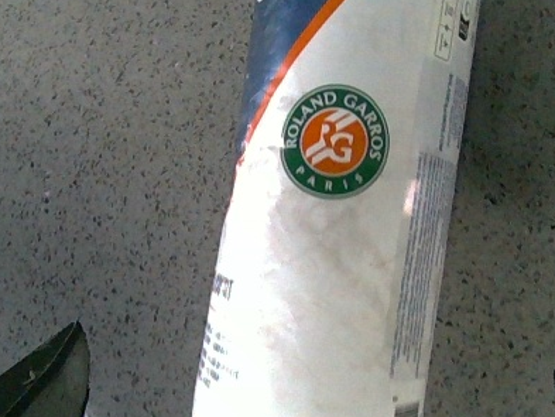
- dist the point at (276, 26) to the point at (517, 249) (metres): 0.113
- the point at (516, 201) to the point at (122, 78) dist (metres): 0.184
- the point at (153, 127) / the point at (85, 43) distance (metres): 0.064
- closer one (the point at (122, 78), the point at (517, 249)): point at (517, 249)
